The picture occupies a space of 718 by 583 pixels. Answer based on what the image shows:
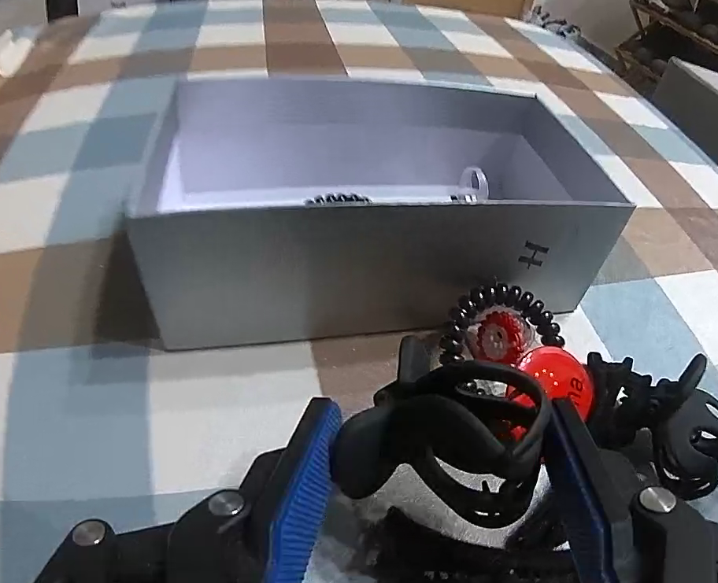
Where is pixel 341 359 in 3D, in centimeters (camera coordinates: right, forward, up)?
(-0.7, 18.1, -2.5)

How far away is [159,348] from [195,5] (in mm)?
467

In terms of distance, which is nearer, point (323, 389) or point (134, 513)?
point (134, 513)

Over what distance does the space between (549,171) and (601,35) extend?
2.16 m

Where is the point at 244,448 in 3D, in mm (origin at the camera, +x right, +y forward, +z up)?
(-39, 153, -51)

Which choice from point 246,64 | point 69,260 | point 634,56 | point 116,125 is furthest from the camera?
point 634,56

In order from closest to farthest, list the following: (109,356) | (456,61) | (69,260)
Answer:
(109,356), (69,260), (456,61)

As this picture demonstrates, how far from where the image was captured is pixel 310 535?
0.09m

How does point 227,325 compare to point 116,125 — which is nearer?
point 227,325

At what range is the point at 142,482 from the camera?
0.14 metres

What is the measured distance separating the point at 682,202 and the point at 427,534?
310 millimetres

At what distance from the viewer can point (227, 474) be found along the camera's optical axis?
0.15 meters

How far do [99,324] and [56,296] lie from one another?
3.1 cm

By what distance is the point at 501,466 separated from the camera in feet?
0.30

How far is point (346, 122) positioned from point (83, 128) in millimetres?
190

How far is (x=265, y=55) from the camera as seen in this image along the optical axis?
0.37 m

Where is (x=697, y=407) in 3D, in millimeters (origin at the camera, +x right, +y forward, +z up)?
(122, 142, -44)

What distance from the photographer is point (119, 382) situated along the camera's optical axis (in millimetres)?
163

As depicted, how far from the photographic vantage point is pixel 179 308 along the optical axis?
0.16 metres

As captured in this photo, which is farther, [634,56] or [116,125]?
[634,56]

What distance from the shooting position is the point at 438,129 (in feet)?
0.76

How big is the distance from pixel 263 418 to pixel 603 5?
234.7 cm

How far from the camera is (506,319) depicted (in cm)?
17.3
